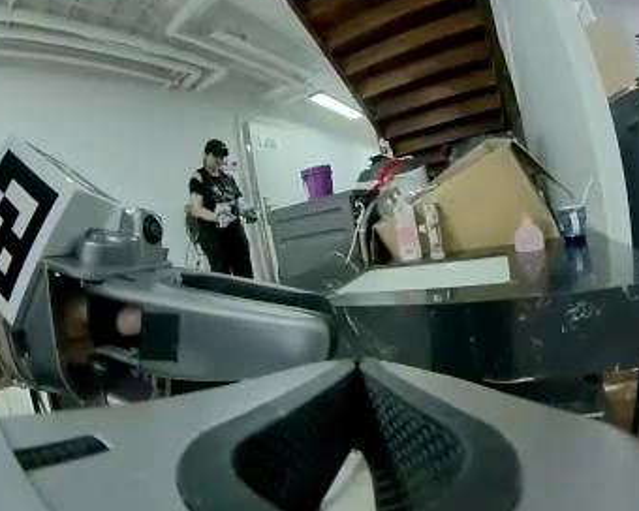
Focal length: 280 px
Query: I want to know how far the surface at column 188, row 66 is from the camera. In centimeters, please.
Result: 212.3 centimeters
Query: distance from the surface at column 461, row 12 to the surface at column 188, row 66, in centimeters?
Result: 230.5 centimeters
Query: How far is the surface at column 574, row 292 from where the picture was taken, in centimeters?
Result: 33.0 centimeters
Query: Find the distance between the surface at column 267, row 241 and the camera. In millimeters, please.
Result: 3061 millimeters
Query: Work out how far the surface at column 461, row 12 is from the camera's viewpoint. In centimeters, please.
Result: 147.0 centimeters
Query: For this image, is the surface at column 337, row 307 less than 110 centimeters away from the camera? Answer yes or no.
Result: yes
